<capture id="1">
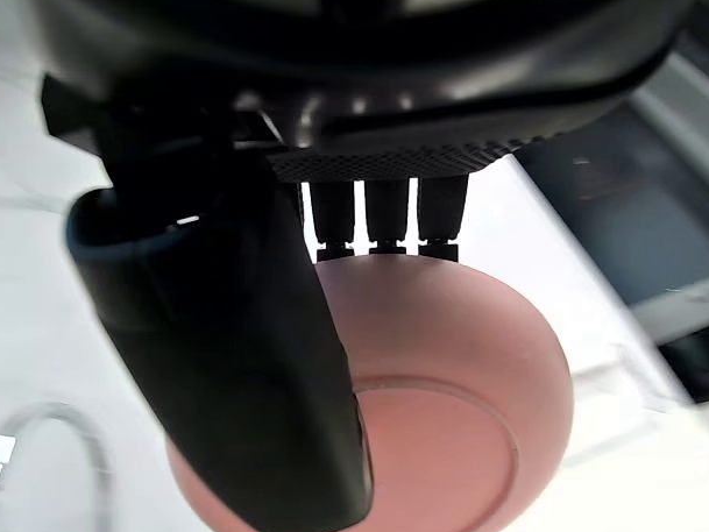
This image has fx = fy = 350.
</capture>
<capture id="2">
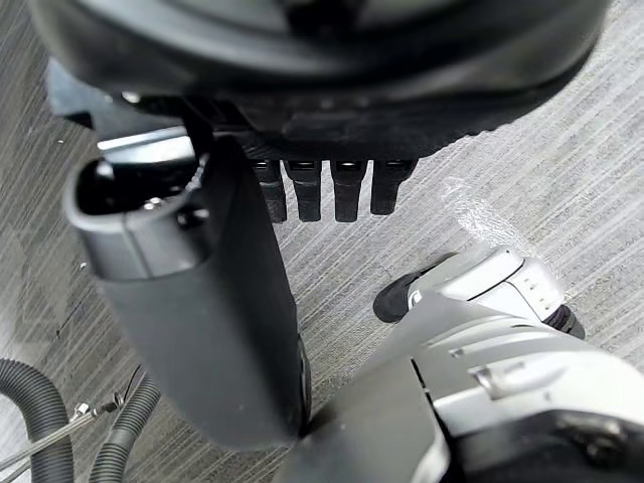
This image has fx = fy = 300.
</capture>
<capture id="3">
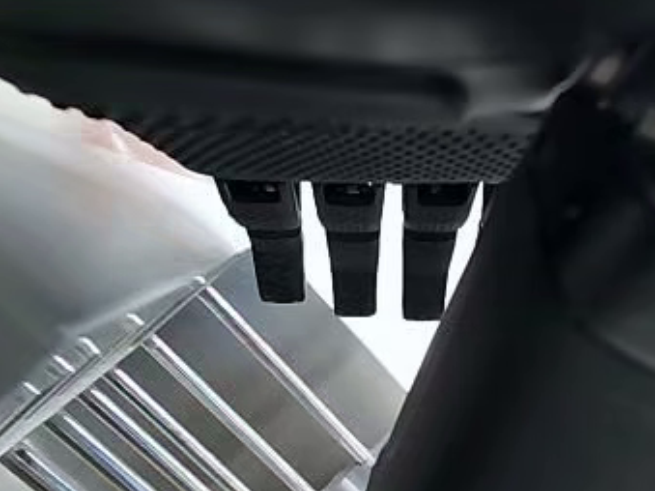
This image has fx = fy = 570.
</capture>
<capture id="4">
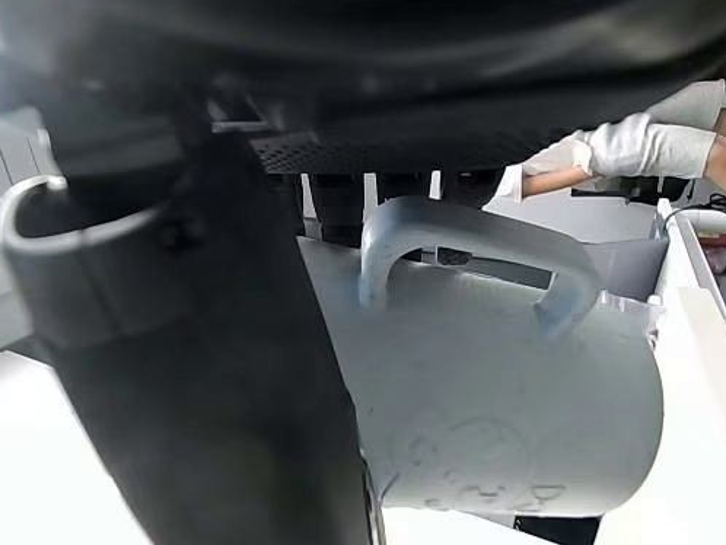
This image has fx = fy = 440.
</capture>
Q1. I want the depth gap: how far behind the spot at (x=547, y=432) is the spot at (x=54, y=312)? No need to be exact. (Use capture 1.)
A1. 426 mm

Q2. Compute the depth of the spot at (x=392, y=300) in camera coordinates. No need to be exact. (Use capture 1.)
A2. 98 mm

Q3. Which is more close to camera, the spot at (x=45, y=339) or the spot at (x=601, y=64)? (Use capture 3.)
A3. the spot at (x=601, y=64)

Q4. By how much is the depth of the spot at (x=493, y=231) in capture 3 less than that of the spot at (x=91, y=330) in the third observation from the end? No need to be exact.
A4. 839 mm

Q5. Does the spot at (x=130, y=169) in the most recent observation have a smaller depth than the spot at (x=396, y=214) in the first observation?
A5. yes

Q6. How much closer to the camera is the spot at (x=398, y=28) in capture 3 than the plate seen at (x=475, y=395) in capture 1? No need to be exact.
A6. 47 mm

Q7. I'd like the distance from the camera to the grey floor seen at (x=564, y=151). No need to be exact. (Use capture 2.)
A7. 489 mm

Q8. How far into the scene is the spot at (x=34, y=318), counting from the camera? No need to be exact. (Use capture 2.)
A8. 991 mm

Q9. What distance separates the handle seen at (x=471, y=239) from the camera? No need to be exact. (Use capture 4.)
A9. 84 mm

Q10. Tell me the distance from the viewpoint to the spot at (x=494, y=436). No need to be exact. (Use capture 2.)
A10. 62 mm

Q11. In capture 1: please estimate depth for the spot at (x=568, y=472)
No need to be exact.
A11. 589 mm

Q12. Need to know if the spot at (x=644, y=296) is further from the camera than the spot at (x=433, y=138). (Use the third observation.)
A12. no

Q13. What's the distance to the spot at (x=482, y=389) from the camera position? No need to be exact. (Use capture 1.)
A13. 96 mm

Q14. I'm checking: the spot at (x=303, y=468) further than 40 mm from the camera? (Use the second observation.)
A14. yes

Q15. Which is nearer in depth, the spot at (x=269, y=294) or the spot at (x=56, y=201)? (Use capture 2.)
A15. the spot at (x=269, y=294)

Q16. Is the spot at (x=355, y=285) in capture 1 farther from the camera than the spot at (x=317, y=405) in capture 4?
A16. yes

